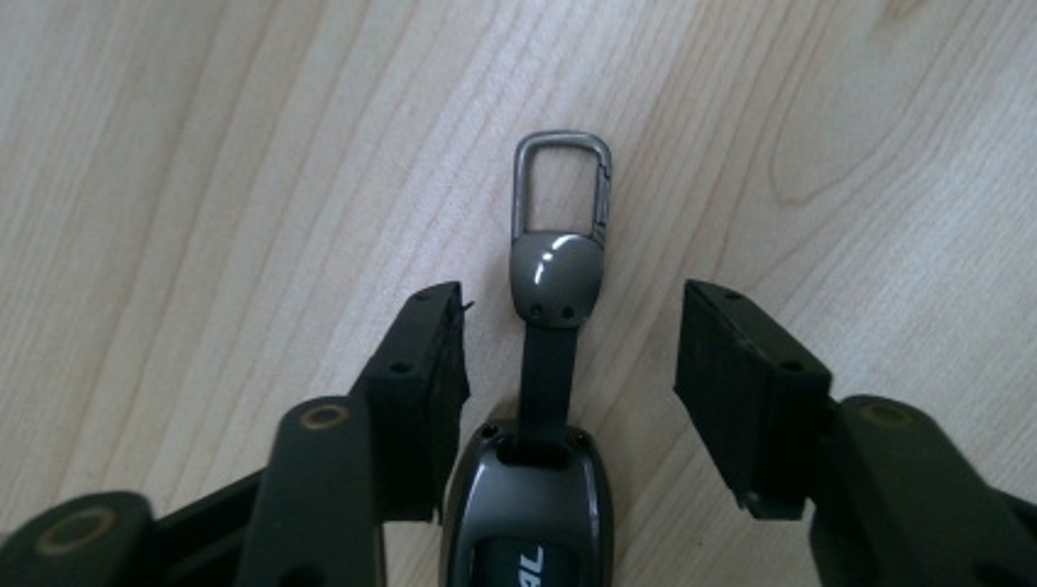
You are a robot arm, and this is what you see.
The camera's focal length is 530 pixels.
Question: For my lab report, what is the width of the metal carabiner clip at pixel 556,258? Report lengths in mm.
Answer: 21 mm

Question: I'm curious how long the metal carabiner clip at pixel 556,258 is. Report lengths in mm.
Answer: 44 mm

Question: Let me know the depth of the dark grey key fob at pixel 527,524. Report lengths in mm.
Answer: 117 mm

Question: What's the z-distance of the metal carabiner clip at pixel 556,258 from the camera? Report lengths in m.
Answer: 0.113 m

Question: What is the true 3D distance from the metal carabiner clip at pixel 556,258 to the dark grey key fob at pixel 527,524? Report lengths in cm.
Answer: 5.9 cm

